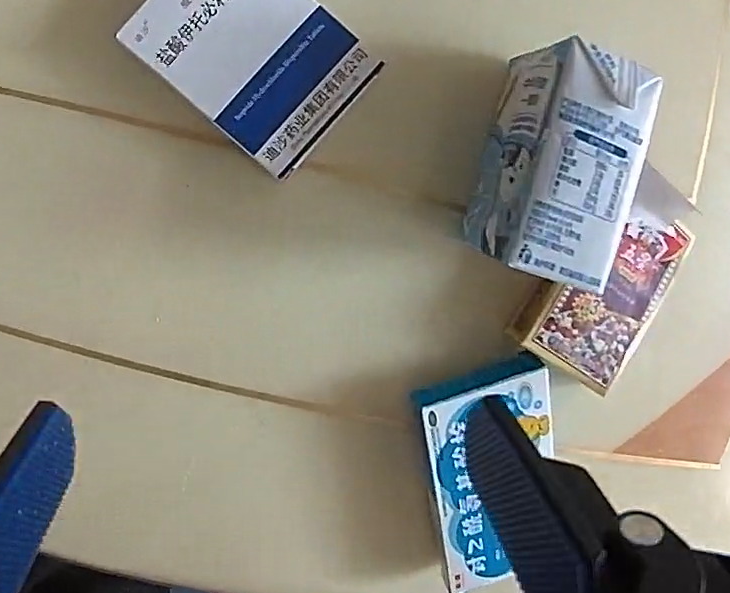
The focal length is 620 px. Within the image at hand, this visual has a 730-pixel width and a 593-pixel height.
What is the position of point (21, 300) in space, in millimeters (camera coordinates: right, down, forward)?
(-143, 3, 230)

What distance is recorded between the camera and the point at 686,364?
0.308 m

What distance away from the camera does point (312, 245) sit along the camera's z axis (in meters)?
0.250

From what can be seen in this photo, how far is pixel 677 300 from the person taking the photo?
0.296 meters

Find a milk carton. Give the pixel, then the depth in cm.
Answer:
(569,164), 19.4 cm

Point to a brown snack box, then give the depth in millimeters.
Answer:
(604, 308), 261 millimeters

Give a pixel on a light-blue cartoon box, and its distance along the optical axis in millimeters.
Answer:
(444, 478), 263 millimeters

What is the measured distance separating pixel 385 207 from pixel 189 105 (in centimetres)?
9.0

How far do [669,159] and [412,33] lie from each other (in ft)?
0.476

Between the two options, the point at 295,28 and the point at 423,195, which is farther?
the point at 423,195

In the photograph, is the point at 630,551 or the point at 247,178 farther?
the point at 247,178

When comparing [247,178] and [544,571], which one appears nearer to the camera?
[544,571]

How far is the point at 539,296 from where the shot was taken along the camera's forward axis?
0.263m

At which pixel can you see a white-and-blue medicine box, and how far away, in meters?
(249, 48), 0.207 meters

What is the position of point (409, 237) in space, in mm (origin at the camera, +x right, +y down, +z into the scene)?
(19, -25, 258)

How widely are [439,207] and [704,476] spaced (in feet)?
0.822

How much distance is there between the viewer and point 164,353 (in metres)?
0.248

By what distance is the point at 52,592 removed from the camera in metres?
0.367

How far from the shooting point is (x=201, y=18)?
200 millimetres

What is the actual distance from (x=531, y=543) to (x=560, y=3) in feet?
0.787

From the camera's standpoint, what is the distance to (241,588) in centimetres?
28.4
